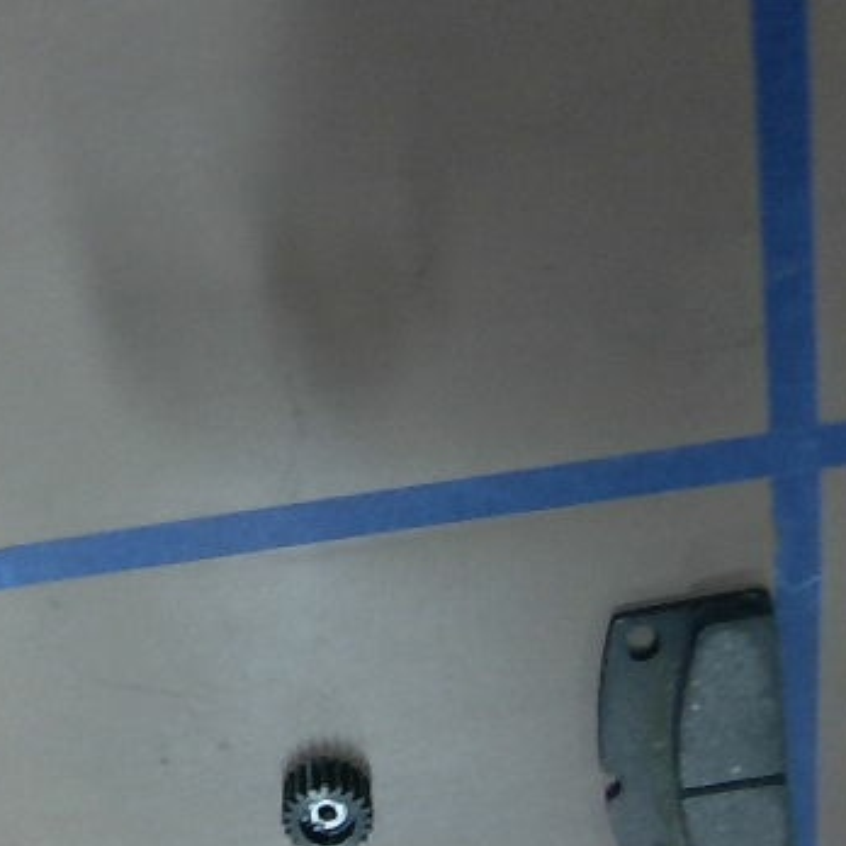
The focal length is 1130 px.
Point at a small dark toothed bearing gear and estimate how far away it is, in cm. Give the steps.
Pixel: (329, 808)
Opposite edges: (283, 807), (370, 807)
Size in pixels = 370 - 283 = 87 px
Physical size ≈ 2.0 cm
Distance = focal length * physical size / size in pixels = 1130 * 2.0 / 87 = 26.0 cm
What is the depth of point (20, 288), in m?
0.222
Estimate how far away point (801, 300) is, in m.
0.222
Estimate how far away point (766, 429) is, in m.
0.232
